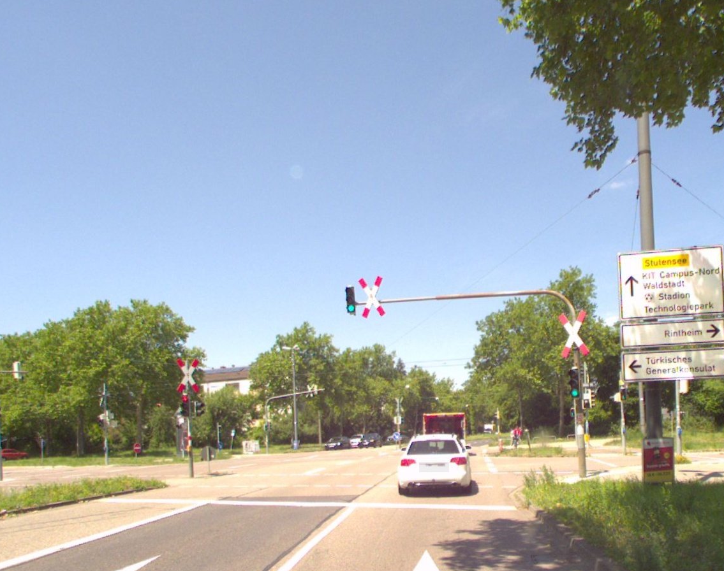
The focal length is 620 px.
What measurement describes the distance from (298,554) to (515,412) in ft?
232

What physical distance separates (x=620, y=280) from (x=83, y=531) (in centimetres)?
1088

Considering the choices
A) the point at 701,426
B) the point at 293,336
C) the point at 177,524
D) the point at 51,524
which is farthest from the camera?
the point at 293,336

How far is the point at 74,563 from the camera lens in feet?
24.4

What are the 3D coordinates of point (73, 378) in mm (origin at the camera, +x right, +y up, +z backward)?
(-31180, -10220, -69814)

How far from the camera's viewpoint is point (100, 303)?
6642 cm

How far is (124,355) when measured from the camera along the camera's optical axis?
62091 millimetres

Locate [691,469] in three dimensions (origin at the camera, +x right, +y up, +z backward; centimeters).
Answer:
(927, -500, -1603)

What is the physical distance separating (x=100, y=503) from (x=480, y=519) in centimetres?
966

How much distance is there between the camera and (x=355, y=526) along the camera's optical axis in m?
9.34

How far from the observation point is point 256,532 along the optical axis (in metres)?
9.31

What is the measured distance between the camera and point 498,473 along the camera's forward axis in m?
18.6

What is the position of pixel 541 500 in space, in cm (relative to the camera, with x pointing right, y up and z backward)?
(330, -384, -1062)

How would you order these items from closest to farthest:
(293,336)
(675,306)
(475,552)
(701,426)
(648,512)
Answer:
(475,552), (648,512), (675,306), (701,426), (293,336)

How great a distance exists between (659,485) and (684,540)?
4532 millimetres

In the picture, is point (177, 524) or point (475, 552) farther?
point (177, 524)

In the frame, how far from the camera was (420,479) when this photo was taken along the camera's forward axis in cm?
1313

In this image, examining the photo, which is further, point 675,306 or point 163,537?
point 675,306

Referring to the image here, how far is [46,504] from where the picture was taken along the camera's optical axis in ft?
45.8

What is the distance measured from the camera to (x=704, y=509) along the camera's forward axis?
823 cm

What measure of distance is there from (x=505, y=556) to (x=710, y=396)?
53.3 m

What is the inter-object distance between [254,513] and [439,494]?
14.2 feet
